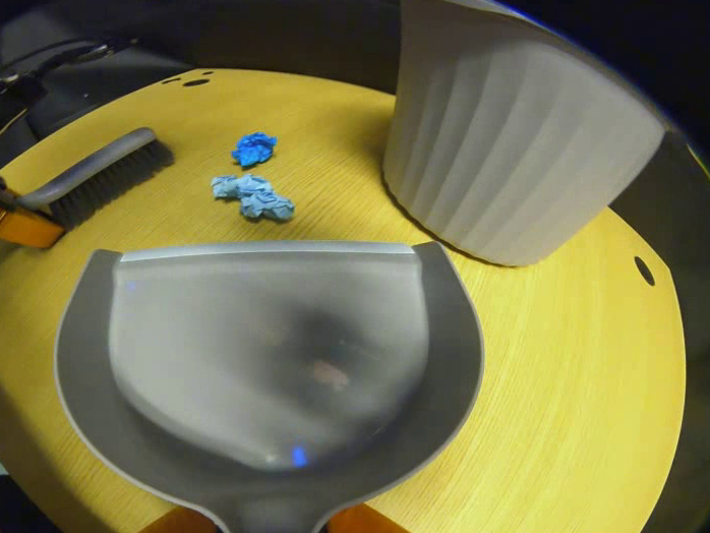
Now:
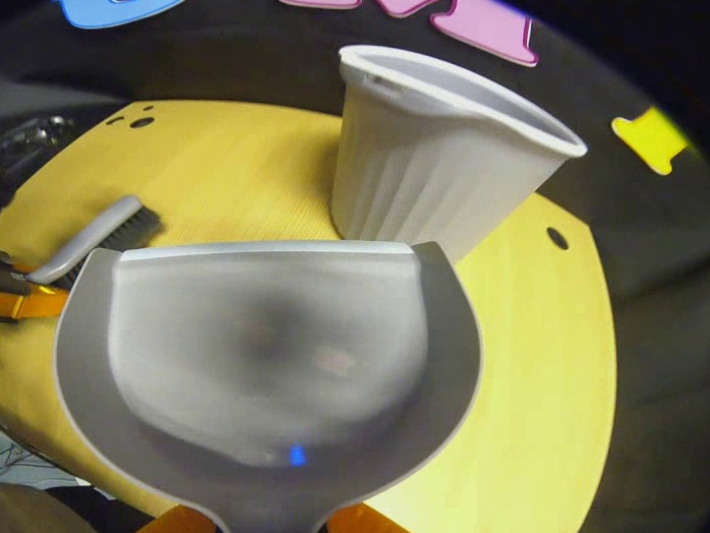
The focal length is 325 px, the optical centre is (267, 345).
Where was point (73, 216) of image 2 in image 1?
[89, 148]
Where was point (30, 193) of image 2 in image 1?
[63, 133]
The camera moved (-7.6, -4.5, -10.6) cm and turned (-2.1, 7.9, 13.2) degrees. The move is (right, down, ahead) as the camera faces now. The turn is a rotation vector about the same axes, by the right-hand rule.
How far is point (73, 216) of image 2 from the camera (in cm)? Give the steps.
Same point in image 1: (89, 148)
Lens distortion: too large to triangulate
Depth ≈ 41.9 cm
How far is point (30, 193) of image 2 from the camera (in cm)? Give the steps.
Same point in image 1: (63, 133)
Lens distortion: too large to triangulate
Depth ≈ 45.5 cm
